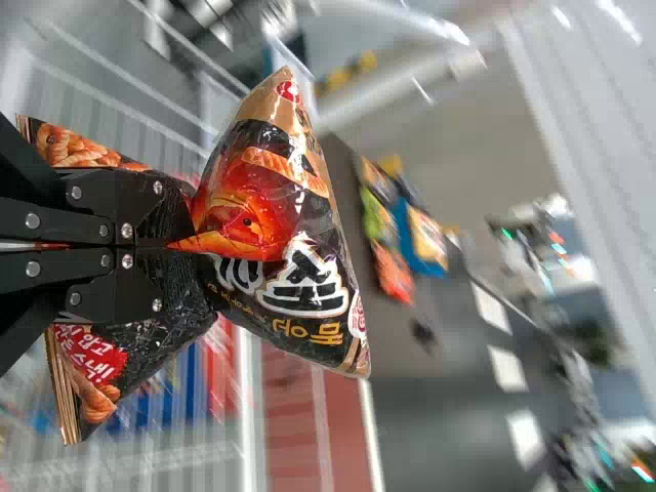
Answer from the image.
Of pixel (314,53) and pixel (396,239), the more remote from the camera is pixel (314,53).
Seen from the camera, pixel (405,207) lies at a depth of 1.4m.
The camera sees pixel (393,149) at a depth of 1.7m.
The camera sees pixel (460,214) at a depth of 2.0m.
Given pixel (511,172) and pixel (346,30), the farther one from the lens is pixel (346,30).
